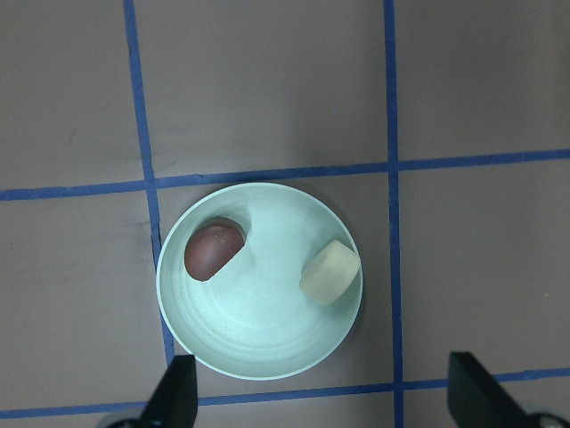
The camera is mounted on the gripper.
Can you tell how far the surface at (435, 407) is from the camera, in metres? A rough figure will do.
About 0.46 metres.
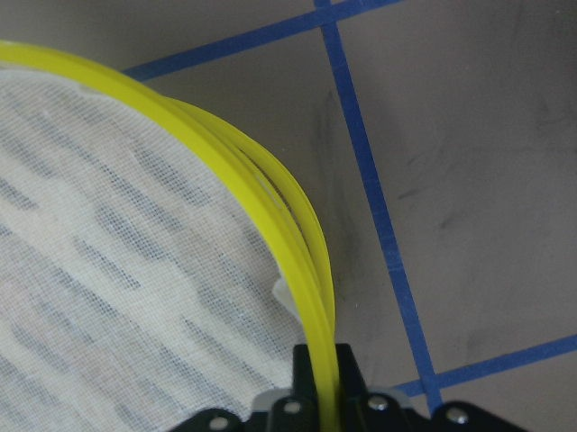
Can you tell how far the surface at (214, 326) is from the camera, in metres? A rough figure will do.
About 0.19 metres.
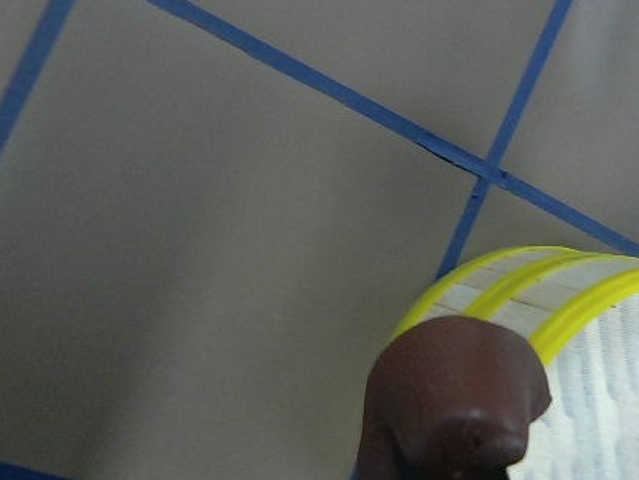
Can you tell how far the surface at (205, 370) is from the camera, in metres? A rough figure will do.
About 0.38 metres.
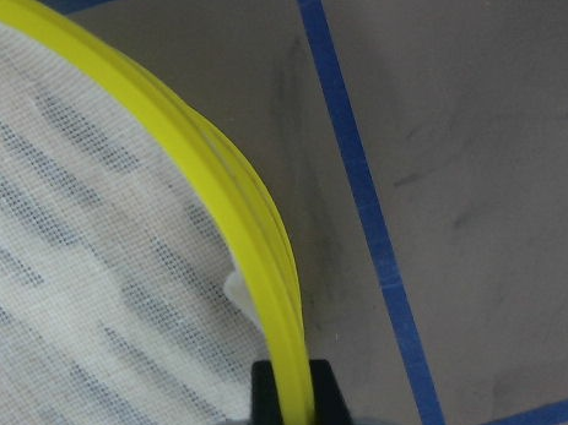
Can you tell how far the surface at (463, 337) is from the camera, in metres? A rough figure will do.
About 0.26 metres.
